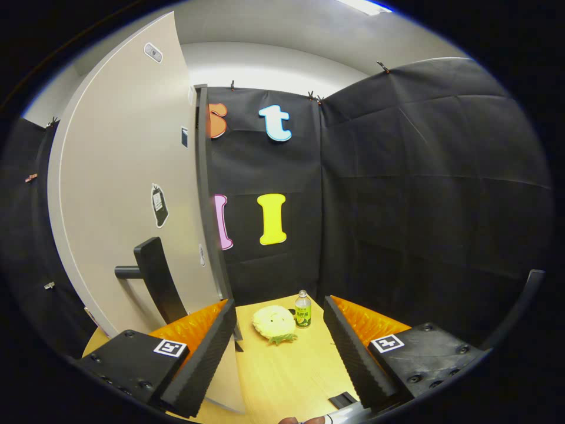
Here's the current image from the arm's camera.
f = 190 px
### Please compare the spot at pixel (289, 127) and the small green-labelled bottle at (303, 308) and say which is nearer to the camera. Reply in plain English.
It looks like the small green-labelled bottle at (303, 308) is nearer.

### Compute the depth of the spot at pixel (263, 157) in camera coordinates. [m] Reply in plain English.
Maybe 0.987 m.

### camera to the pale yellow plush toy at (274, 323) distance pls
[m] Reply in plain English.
I'd say 0.570 m.

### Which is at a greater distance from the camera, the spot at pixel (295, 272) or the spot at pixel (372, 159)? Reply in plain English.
My answer is the spot at pixel (295, 272).

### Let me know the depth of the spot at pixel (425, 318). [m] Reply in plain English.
I'd estimate 0.552 m.

